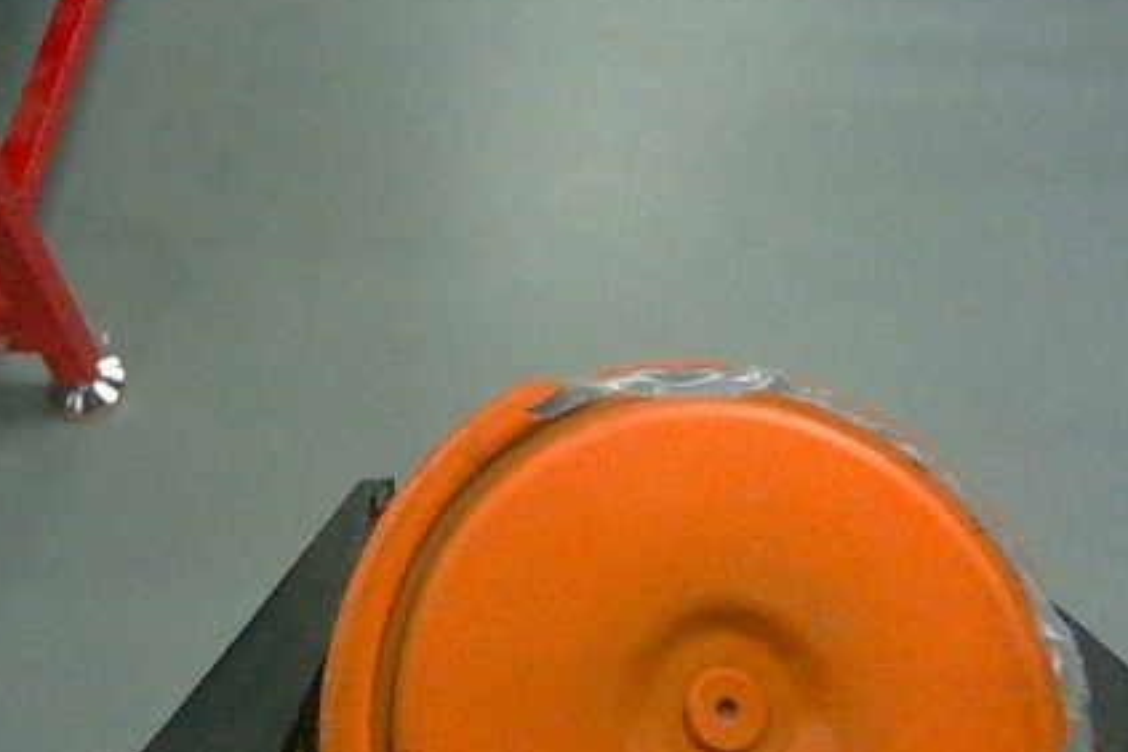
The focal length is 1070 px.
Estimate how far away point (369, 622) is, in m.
0.065
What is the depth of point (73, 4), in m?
1.348
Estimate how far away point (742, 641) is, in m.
0.064
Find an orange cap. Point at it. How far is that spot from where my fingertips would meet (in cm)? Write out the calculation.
Where the fingertips would meet: pixel (623, 527), depth ≈ 10.1 cm
Orange cap: pixel (686, 646), depth ≈ 6.4 cm
Ahead = object depth − fingertip depth = 6.4 − 10.1 = -3.7 cm
Right of the fingertips ≈ 0.1 cm
Down from the fingertips ≈ -0.1 cm
Total distance = √(ahead² + right² + down²) = √((-3.7)² + 0.1² + (-0.1)²) = 3.7 cm
